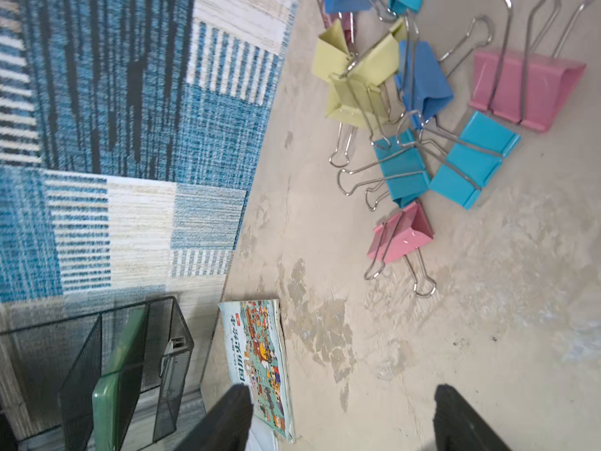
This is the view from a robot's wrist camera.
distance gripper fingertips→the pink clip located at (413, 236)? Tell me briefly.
approx 14.3 cm

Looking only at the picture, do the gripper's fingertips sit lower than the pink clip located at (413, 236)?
Yes.

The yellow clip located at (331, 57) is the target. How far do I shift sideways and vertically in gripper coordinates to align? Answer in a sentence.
It's 1.2 cm left and 11.7 cm up.

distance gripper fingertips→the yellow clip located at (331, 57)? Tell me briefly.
approx 26.5 cm

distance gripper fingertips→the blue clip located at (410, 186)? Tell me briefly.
approx 16.4 cm

